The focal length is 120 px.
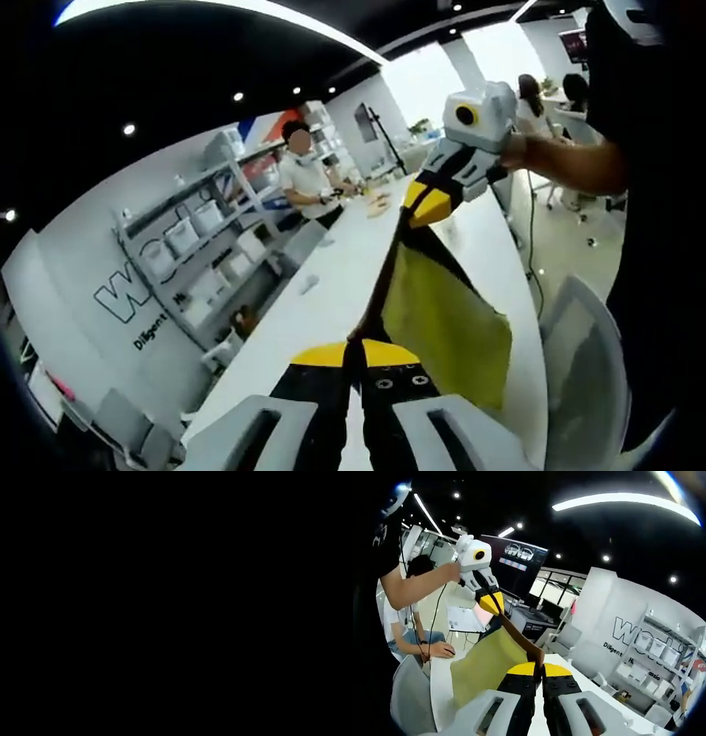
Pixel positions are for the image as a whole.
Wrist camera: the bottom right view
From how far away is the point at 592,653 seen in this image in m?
1.410

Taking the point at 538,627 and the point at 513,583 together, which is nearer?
the point at 513,583

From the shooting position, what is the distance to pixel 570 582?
4.005 meters

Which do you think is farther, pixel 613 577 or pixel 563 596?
pixel 563 596

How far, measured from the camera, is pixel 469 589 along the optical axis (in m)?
0.207

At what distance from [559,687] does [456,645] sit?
2077 millimetres

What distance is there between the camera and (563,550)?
3.329 metres

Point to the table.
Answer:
(441, 680)

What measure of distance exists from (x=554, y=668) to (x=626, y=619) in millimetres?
2783

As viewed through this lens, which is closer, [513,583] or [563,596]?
[513,583]

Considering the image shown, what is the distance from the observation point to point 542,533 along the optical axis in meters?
2.857

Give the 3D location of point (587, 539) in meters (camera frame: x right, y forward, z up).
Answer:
(1.234, 2.235, 1.676)

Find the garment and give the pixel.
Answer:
[485,664]

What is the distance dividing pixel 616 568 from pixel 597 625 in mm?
1604

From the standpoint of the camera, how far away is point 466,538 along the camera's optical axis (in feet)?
0.608

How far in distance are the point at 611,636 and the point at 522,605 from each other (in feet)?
7.901

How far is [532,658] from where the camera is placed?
0.396 ft

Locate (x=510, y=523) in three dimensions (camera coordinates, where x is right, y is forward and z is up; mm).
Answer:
(-761, 2773, 2577)

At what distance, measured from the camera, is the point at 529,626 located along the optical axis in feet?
8.039
